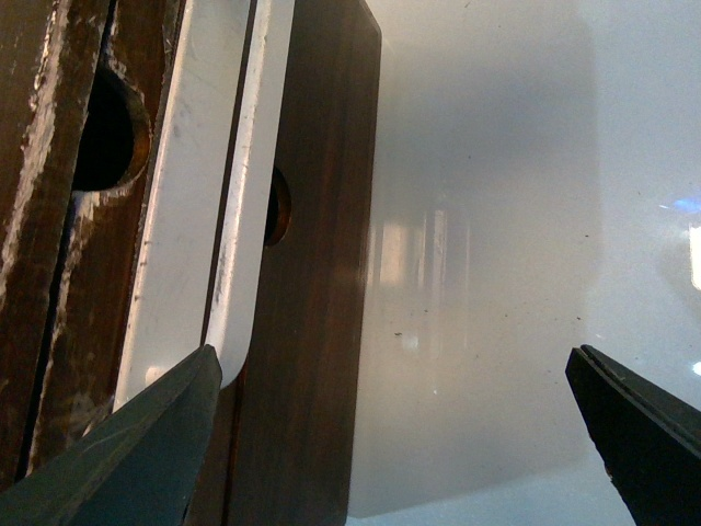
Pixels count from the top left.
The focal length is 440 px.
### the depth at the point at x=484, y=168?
Maybe 28.1 cm.

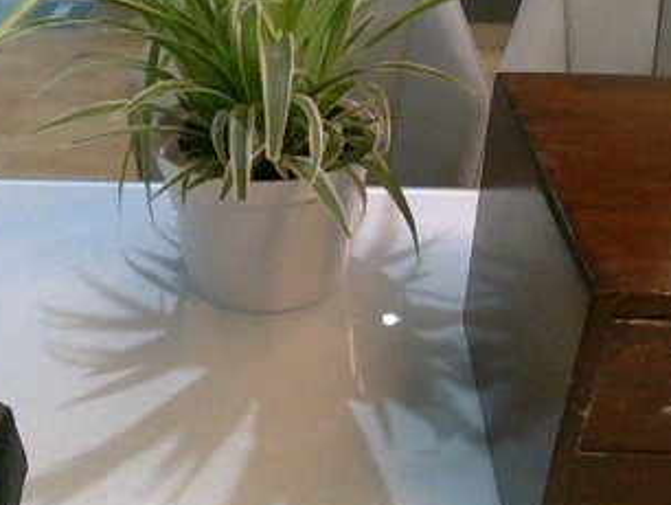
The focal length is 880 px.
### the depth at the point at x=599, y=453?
Maybe 41.6 cm.

